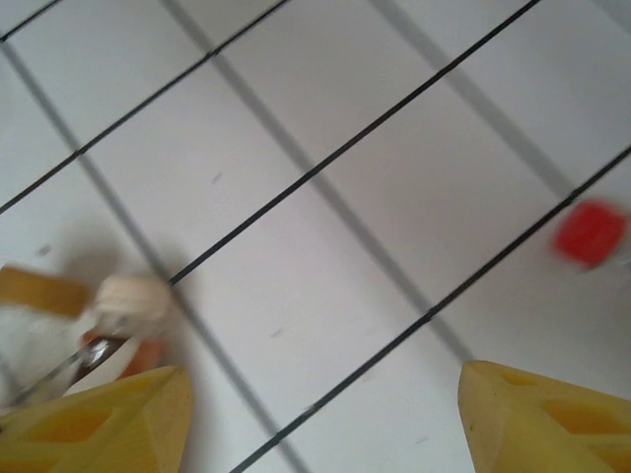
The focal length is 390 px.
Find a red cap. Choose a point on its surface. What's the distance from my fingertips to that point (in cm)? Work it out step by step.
Where the fingertips would meet: at (323, 384), depth ≈ 9.3 cm
Red cap: at (590, 233), depth ≈ 17.3 cm
Ahead = object depth - fingertip depth = 17.3 - 9.3 = 8.0 cm
Right of the fingertips ≈ 12.2 cm
Down from the fingertips ≈ -3.8 cm
Distance = √(ahead² + right² + down²) = √(8.0² + 12.2² + (-3.8)²) = 15.1 cm
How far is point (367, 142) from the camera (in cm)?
22.1
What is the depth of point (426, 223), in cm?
21.0
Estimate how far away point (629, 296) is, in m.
0.197
